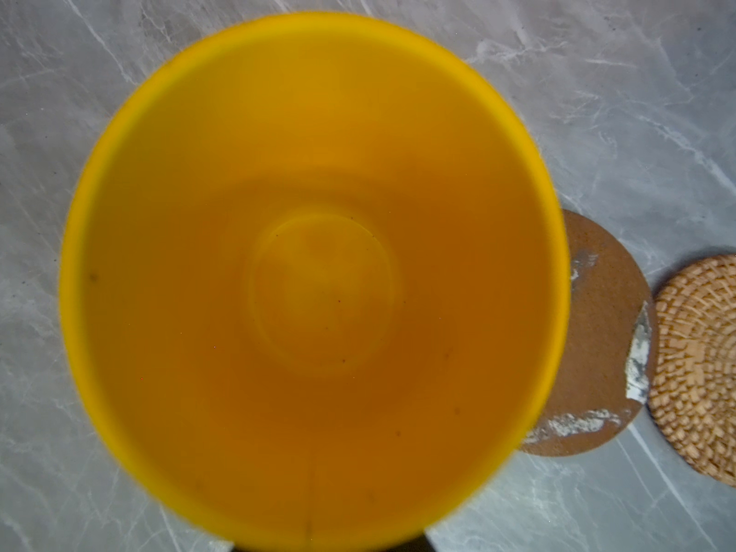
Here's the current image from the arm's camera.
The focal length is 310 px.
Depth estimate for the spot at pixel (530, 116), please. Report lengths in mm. about 181 mm
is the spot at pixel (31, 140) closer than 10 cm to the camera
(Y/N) N
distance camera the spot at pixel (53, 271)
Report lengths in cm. about 14.0 cm
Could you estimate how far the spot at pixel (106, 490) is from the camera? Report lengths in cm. about 13.6 cm
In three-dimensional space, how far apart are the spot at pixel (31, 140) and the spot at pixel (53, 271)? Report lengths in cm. about 6.8 cm
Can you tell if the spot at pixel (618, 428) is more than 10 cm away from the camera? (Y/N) Y
